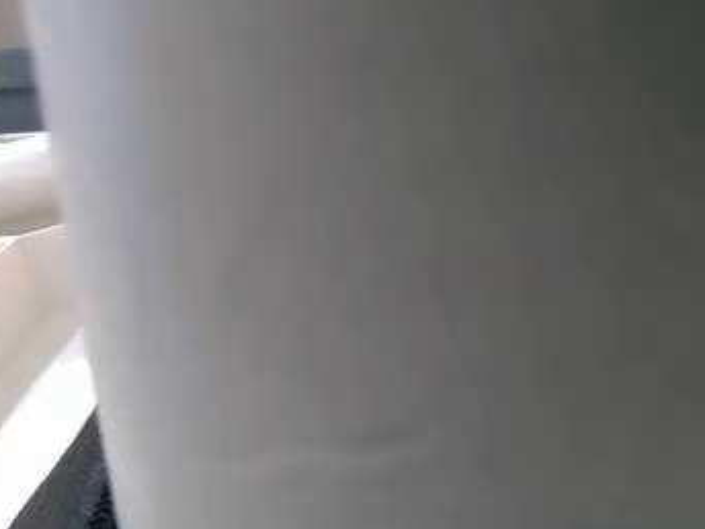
**Depth to the point at (417, 37), please.
(a) 2cm
(b) 5cm**
b

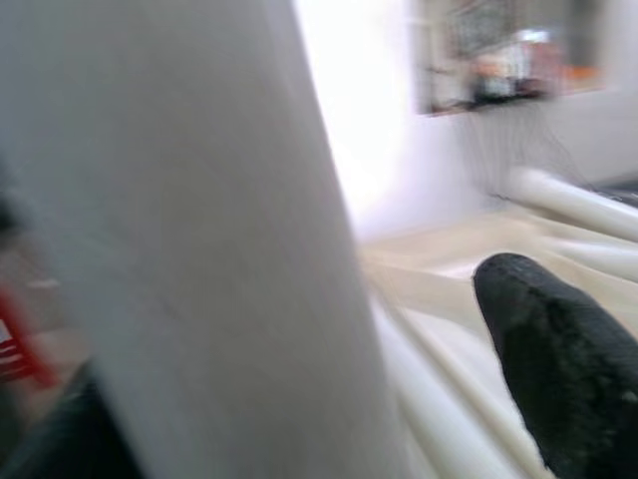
**Depth to the point at (522, 313), please.
(a) 16cm
(b) 11cm
(c) 7cm
(d) 5cm**
c

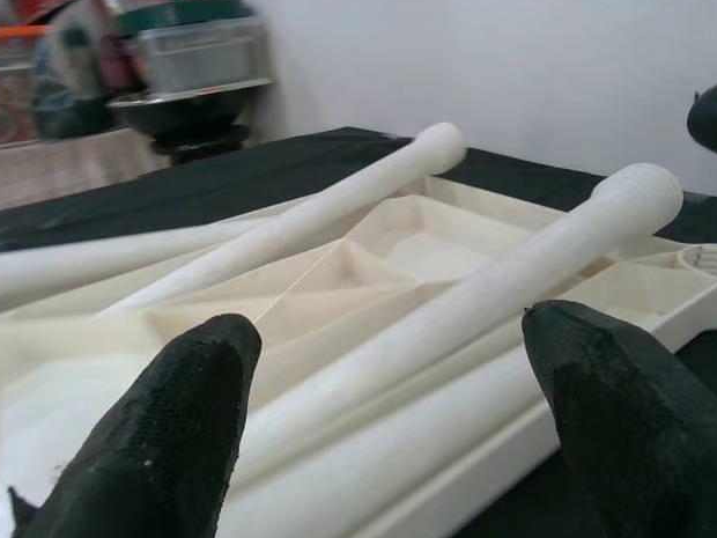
**Depth to the point at (213, 376), please.
(a) 8cm
(b) 14cm**
a

